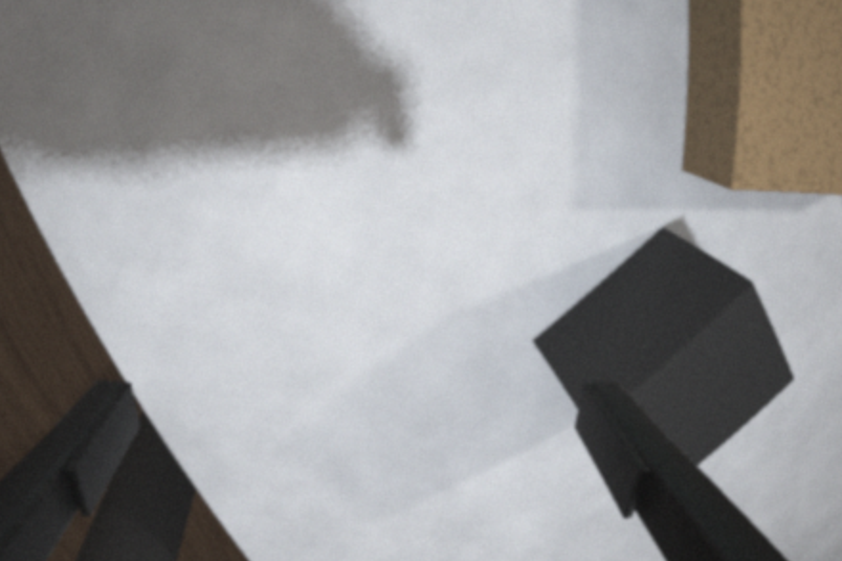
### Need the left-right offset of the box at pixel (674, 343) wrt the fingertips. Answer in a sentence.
Laterally, the box at pixel (674, 343) lies away from the gripper tips by 6.1 in to the right.

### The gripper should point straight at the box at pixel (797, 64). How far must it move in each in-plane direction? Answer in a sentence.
To point right at the box at pixel (797, 64), I need to shift 9.4 in to the right and 3.8 in up.

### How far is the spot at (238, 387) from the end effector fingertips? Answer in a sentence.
The spot at (238, 387) lies roughly 10.0 in from the fingertips.

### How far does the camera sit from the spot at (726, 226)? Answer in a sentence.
The camera sees the spot at (726, 226) at a depth of 12.9 in.

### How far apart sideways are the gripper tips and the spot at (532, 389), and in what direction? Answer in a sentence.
The lateral offset of the spot at (532, 389) from the gripper fingertips is 4.5 in to the right.

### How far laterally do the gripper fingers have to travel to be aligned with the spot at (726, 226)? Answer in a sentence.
The off-center distance of the spot at (726, 226) from the gripper centerline is 9.5 in to the right.

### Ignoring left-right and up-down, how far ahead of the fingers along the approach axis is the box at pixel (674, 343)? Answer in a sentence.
Only counting the approach direction, the box at pixel (674, 343) is forward of the fingertip plane by 5.2 in.

